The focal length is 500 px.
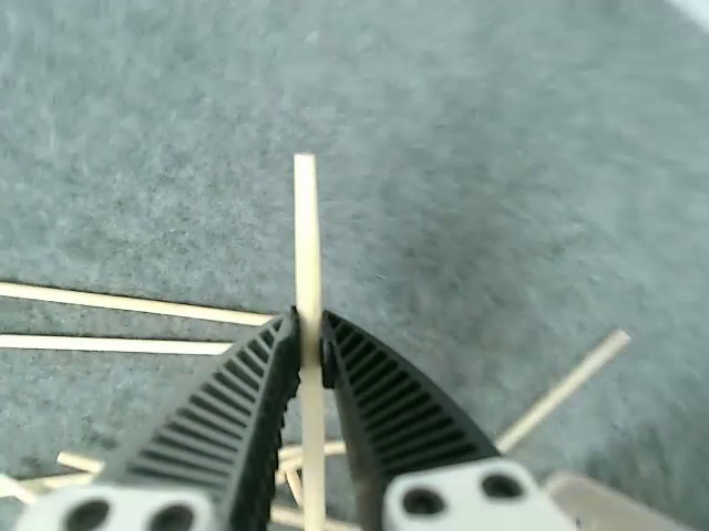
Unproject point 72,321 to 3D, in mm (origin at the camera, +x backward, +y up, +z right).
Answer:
(-225, -27, -121)

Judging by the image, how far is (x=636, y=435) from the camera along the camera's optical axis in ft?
1.01

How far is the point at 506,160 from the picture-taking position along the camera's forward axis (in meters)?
0.27

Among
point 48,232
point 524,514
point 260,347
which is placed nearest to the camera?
point 524,514

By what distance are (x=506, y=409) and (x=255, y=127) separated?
20.1 centimetres

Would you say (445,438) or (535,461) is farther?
(535,461)

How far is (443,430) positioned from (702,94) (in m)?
0.30

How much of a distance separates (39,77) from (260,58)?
9.8 centimetres

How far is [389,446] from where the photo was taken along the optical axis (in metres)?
0.09

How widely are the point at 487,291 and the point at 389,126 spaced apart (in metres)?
0.10

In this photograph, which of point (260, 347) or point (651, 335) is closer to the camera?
point (260, 347)

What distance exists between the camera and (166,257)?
0.23 meters

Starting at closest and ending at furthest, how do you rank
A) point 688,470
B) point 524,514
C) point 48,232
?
point 524,514, point 48,232, point 688,470

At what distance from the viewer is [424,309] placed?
256 mm

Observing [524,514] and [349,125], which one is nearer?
[524,514]

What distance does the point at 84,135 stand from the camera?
0.744 ft

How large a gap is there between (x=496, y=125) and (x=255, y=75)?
12.4cm

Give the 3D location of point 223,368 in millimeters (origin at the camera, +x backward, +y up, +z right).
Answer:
(-102, -22, -24)

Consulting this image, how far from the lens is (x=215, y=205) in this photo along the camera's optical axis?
0.23 metres

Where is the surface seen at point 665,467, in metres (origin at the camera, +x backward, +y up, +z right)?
(-0.311, -0.128, 0.198)

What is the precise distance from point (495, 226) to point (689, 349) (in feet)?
0.49

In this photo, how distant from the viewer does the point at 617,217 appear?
28.7 centimetres

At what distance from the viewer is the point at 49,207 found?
8.80 inches
